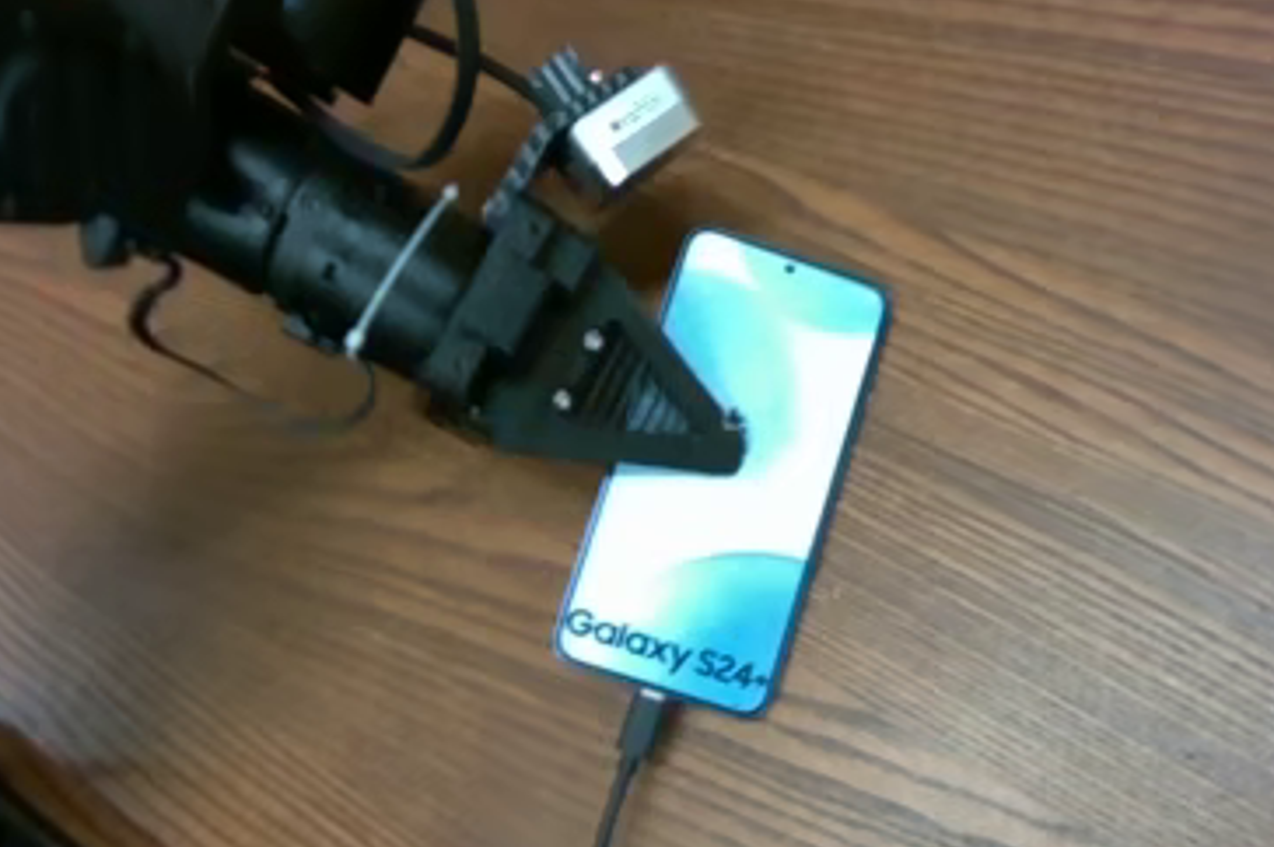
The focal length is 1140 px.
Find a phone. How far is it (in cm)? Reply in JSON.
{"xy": [698, 554], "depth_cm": 39.7}
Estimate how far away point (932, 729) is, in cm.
37.5
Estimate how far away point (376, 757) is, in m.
0.434
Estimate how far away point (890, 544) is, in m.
0.391
